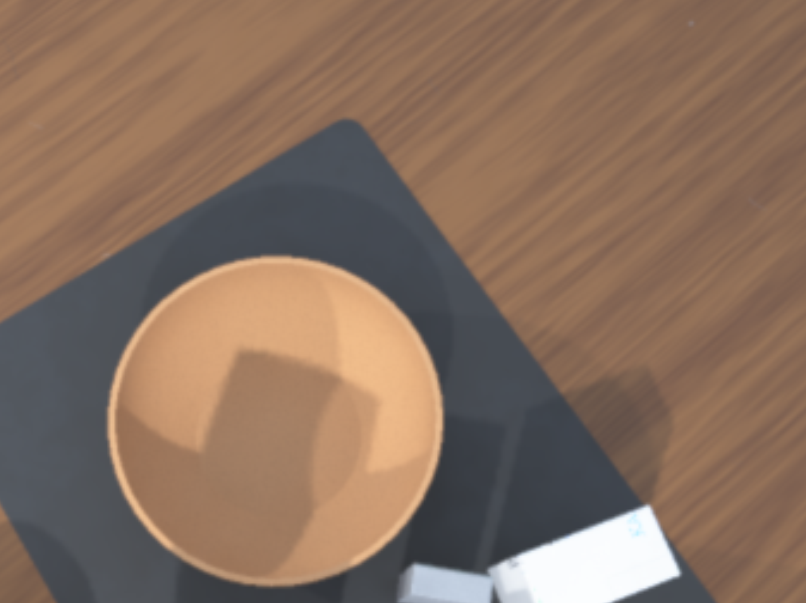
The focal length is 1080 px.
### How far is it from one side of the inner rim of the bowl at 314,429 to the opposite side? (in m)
0.141

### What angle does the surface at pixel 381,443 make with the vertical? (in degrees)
54

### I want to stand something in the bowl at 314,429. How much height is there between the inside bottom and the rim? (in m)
0.049

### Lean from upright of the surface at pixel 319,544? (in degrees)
46

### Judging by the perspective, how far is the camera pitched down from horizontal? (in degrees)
72

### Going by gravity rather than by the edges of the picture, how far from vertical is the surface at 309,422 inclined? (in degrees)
90

